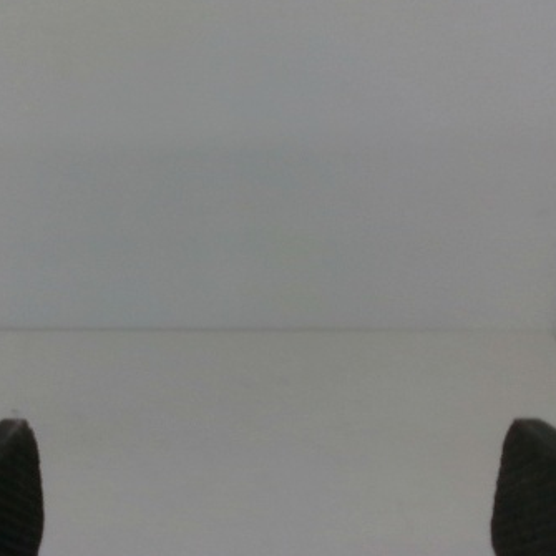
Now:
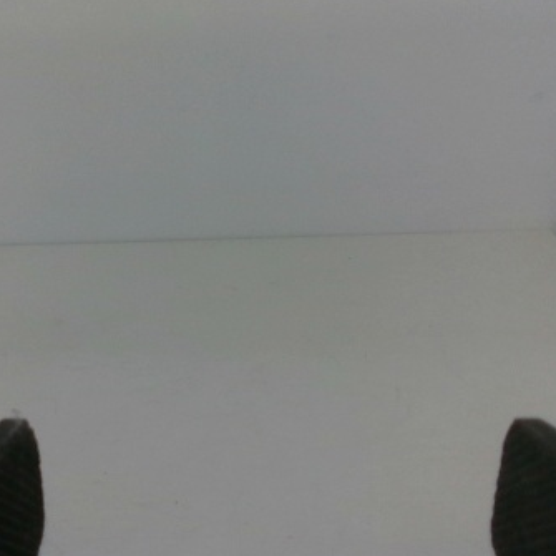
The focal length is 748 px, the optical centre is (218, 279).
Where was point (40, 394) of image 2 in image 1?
[79, 502]
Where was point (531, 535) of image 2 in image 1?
on the gripper
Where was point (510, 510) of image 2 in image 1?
on the gripper
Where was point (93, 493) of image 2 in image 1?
out of view
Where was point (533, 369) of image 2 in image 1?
hidden
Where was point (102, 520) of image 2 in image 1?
out of view
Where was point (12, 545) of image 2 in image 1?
on the gripper
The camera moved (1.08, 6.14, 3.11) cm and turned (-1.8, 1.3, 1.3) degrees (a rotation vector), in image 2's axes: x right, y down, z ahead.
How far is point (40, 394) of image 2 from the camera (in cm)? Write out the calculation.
Match in image 1: (79, 502)
Lens distortion: small
With the camera's turn undone = (79, 502) rotated by (1.8, -1.3, -1.3) degrees = (68, 481)
Disparity in y = 481 - 394 = 87 px
Pixels from centre = 481 - 279 = 202 px
Depth = (focal length * move down - pixels from centre * move ahead) / disparity = (748 * 6.14 - 202 * 3.11) / 87 = (4592.72 - 628.22) / 87 = 3964.5 / 87 = 45.6 cm
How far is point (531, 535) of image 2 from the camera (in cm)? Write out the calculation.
Match in image 1: it moves with the camera, so can't triangulate
Estimated depth: about 10.6 cm
